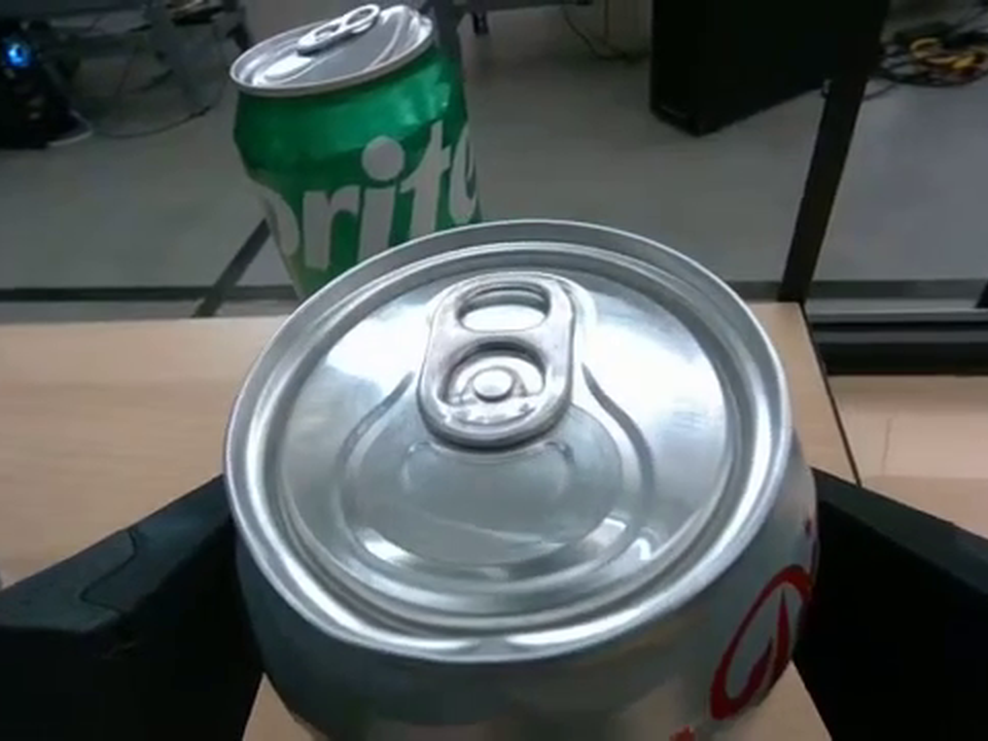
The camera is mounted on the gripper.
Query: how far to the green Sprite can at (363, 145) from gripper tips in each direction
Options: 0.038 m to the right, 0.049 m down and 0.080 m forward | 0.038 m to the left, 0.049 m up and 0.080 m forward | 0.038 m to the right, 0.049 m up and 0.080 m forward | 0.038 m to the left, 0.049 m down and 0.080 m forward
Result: 0.038 m to the left, 0.049 m up and 0.080 m forward
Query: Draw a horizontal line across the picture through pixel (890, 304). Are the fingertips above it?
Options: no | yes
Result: no
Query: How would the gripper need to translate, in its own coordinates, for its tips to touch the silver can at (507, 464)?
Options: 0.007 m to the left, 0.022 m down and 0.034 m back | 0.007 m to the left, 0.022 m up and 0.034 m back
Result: 0.007 m to the left, 0.022 m up and 0.034 m back
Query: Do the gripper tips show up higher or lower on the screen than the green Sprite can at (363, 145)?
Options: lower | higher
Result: lower
